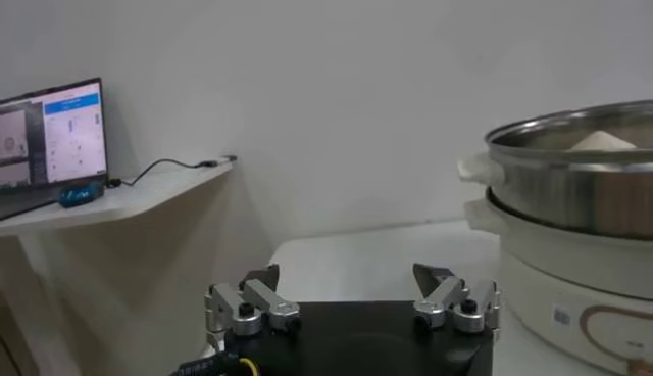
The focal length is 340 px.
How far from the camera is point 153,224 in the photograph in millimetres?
848

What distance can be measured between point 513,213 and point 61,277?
3.753ft

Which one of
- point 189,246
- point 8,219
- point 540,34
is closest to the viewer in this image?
point 8,219

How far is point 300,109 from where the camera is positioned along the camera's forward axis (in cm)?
71.6

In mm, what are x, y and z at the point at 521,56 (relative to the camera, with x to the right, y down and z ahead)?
(363, -253, 626)

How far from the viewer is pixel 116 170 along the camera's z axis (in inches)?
32.15

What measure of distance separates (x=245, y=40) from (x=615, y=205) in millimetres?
671

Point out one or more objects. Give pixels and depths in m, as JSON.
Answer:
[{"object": "monitor", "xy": [50, 138], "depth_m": 0.768}]

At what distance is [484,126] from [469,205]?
0.329 meters

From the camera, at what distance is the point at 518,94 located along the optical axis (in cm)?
64.6

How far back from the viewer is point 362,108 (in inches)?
27.47

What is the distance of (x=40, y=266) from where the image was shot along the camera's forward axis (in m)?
0.939

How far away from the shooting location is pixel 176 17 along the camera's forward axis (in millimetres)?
698

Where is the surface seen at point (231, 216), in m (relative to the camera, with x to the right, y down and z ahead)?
(-0.239, 0.060, 0.813)

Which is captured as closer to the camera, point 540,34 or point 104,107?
point 540,34

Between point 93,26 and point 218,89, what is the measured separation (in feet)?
1.016

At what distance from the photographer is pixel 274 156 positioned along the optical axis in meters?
0.755

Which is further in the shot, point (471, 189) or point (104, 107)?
point (104, 107)
